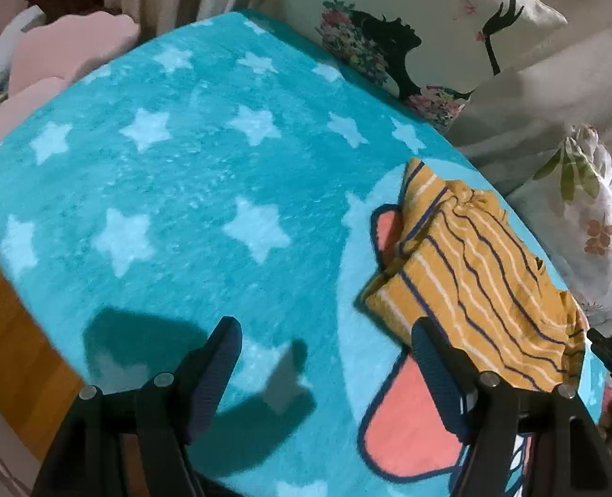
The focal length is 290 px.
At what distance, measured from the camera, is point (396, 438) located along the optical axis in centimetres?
20.5

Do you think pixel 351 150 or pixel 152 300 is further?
pixel 351 150

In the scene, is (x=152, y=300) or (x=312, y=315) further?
(x=312, y=315)

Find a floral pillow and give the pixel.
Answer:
[602,221]

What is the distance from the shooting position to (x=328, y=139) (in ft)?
1.002

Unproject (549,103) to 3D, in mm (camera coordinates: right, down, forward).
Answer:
(365, -221, 275)

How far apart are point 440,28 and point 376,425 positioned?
0.422 m

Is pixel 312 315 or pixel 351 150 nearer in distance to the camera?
pixel 312 315

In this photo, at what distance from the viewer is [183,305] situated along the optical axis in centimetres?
19.8

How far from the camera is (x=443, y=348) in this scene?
0.291 feet

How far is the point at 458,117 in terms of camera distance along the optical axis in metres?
0.411

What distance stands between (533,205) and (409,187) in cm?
29.1

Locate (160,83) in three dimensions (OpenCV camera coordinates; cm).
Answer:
(-16.9, -18.5, 25.7)

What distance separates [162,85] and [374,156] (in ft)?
0.862

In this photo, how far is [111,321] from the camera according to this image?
0.568 feet

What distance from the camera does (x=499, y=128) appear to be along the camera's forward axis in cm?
37.1

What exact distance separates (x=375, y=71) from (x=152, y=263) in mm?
376

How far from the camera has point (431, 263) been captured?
0.231m

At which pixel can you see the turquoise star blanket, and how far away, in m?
[181,193], 0.228 m
